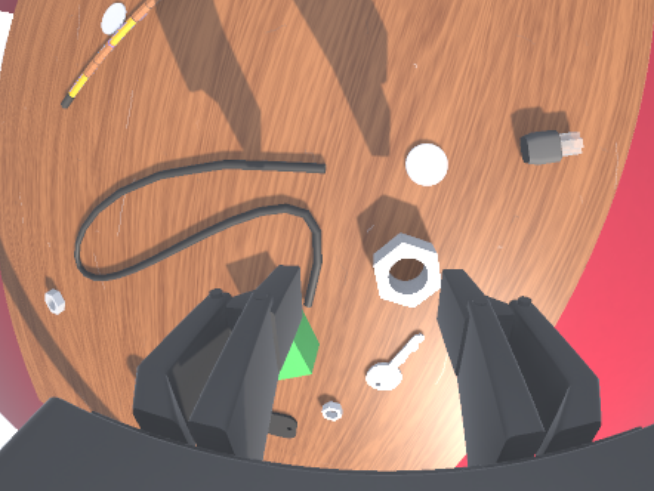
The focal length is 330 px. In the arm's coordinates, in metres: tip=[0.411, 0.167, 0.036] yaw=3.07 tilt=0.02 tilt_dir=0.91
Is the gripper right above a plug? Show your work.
Plug: at (549, 147)
Where the gripper would land: (372, 251)
Error right in the picture ~ 0.090 m
Error up in the picture ~ 0.063 m
Picture right, in the arm's axes = (cos(yaw), sin(yaw)) = (cos(3.07), sin(3.07)) = (-0.997, 0.072)
Picture up, in the arm's axes = (-sin(yaw), cos(yaw)) = (-0.072, -0.997)
Move = error right * picture right + error up * picture up = 0.090 * (-0.997, 0.072) + 0.063 * (-0.072, -0.997) = (-0.094, -0.056) m
New position = tip + move = (0.411, 0.167) + (-0.094, -0.056) = (0.317, 0.111) m
Length of the move = sqrt((-0.094)**2 + (-0.056)**2) = 0.109 m
Lined up (within 0.02 m)? 0.109 >= 0.02, so no
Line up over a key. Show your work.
Key: at (391, 370)
Where the gripper would land: (372, 251)
Error right in the picture ~ 0.015 m
Error up in the picture ~ -0.080 m
Picture right, in the arm's axes = (cos(yaw), sin(yaw)) = (cos(3.07), sin(3.07)) = (-0.997, 0.072)
Picture up, in the arm's axes = (-sin(yaw), cos(yaw)) = (-0.072, -0.997)
Move = error right * picture right + error up * picture up = 0.015 * (-0.997, 0.072) + (-0.080) * (-0.072, -0.997) = (-0.009, 0.081) m
New position = tip + move = (0.411, 0.167) + (-0.009, 0.081) = (0.402, 0.248) m
Length of the move = sqrt((-0.009)**2 + 0.081**2) = 0.081 m
Already lined up (within 0.02 m)? 0.081 >= 0.02, so no
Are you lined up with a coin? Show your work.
Coin: at (426, 164)
Where the gripper would land: (372, 251)
Error right in the picture ~ 0.027 m
Error up in the picture ~ 0.048 m
Picture right, in the arm's axes = (cos(yaw), sin(yaw)) = (cos(3.07), sin(3.07)) = (-0.997, 0.072)
Picture up, in the arm's axes = (-sin(yaw), cos(yaw)) = (-0.072, -0.997)
Move = error right * picture right + error up * picture up = 0.027 * (-0.997, 0.072) + 0.048 * (-0.072, -0.997) = (-0.030, -0.046) m
New position = tip + move = (0.411, 0.167) + (-0.030, -0.046) = (0.381, 0.121) m
Length of the move = sqrt((-0.030)**2 + (-0.046)**2) = 0.055 m
Lined up (within 0.02 m)? 0.055 >= 0.02, so no
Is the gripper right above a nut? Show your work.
Nut: at (410, 287)
Where the gripper would land: (372, 251)
Error right in the picture ~ 0.021 m
Error up in the picture ~ -0.017 m
Picture right, in the arm's axes = (cos(yaw), sin(yaw)) = (cos(3.07), sin(3.07)) = (-0.997, 0.072)
Picture up, in the arm's axes = (-sin(yaw), cos(yaw)) = (-0.072, -0.997)
Move = error right * picture right + error up * picture up = 0.021 * (-0.997, 0.072) + (-0.017) * (-0.072, -0.997) = (-0.020, 0.018) m
New position = tip + move = (0.411, 0.167) + (-0.020, 0.018) = (0.391, 0.185) m
Length of the move = sqrt((-0.020)**2 + 0.018**2) = 0.027 m
Lined up (within 0.02 m)? 0.027 >= 0.02, so no
